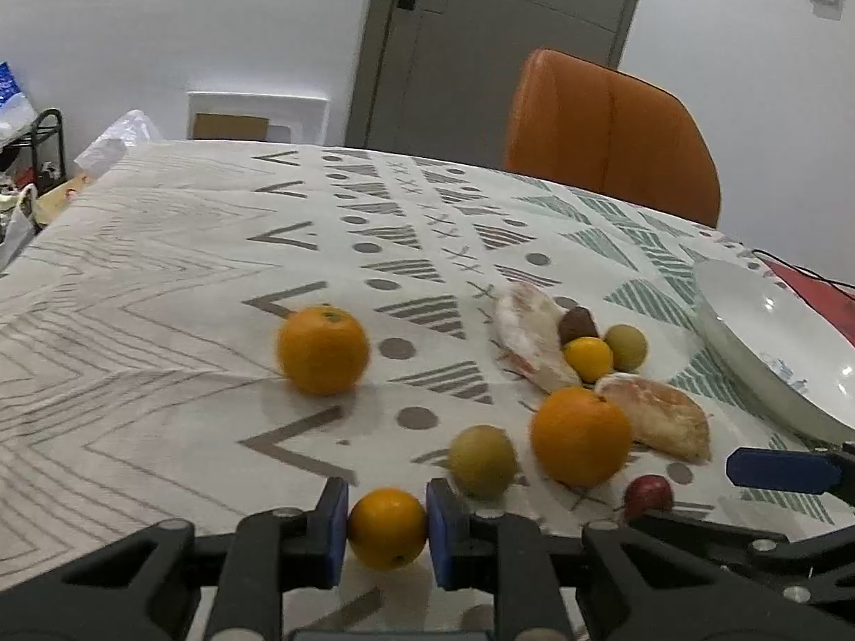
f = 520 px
[request] If this photo were printed on thin paper and viewed through the back against a light, would the small orange fruit @ (324, 344) appear to the right or left of the dark brown fruit @ (649, 492)?
[reply] right
[request] If the small orange fruit @ (324, 344) is handed over to where the greenish round fruit @ (483, 457) sits, which way does it travel in the image, left or right?
[reply] right
[request] If every pixel's x is replaced by image width minus x, does the greenish round fruit @ (483, 457) then sit to the right or left of the dark brown fruit @ (649, 492)?
[reply] right
[request] Reading the photo row by row from the bottom, which of the greenish round fruit @ (483, 457) or the small orange fruit @ (324, 344) would you reach first?
[reply] the greenish round fruit
